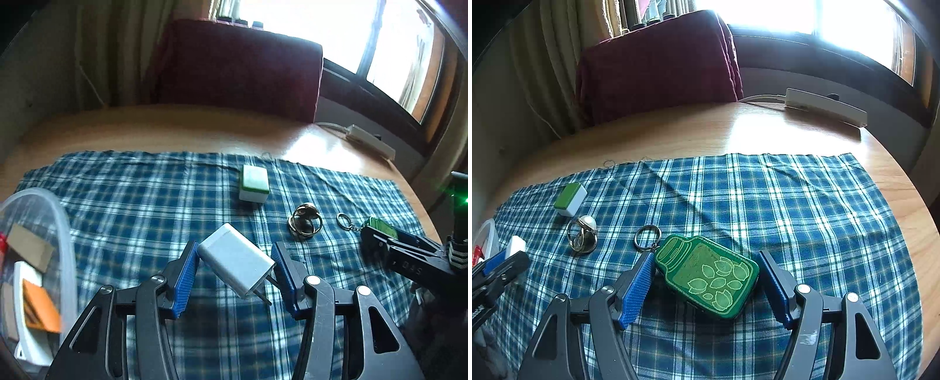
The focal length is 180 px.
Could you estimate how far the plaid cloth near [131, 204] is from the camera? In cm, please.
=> approximately 16.1 centimetres
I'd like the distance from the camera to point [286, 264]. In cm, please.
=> approximately 8.8 centimetres
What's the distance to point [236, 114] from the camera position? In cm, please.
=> approximately 37.1 centimetres
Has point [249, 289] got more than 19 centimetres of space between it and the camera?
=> nope
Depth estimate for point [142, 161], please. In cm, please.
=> approximately 20.4 centimetres
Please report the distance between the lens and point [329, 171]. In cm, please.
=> approximately 26.6 centimetres
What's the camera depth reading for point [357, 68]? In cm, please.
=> approximately 52.9 centimetres
